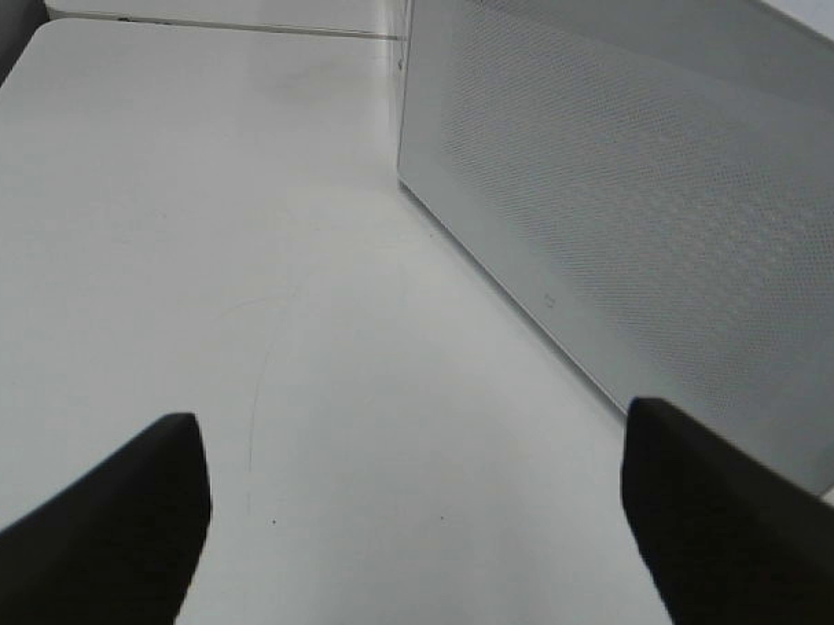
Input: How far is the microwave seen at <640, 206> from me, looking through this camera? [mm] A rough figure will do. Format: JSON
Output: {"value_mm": 331}
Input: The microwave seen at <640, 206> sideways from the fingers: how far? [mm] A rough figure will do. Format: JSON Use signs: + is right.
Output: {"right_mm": 112}
